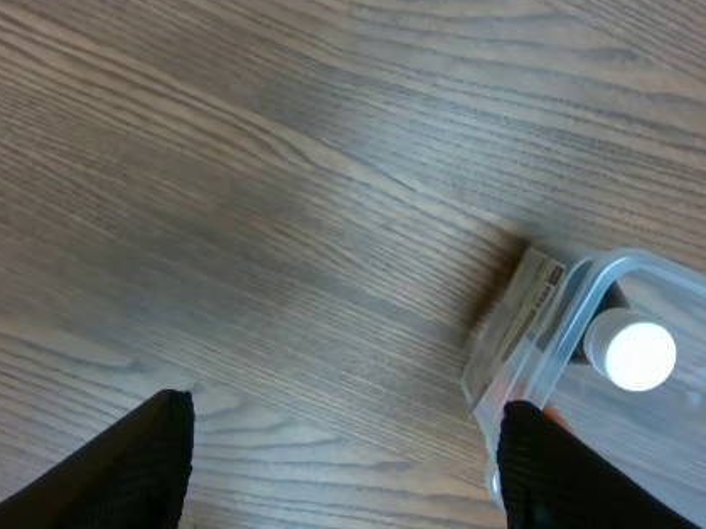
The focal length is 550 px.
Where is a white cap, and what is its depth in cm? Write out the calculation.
Location: (629, 344)
Endpoints: (611, 380), (648, 319)
Apparent size = √((648 - 611)² + (380 - 319)²) = 71 px
Actual size ≈ 2.9 cm
Distance from the camera = focal length × actual size / apparent size = 550 × 2.9 / 71 = 22.5 cm
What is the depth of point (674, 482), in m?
0.362
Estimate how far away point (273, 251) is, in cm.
31.9
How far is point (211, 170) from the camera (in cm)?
30.9
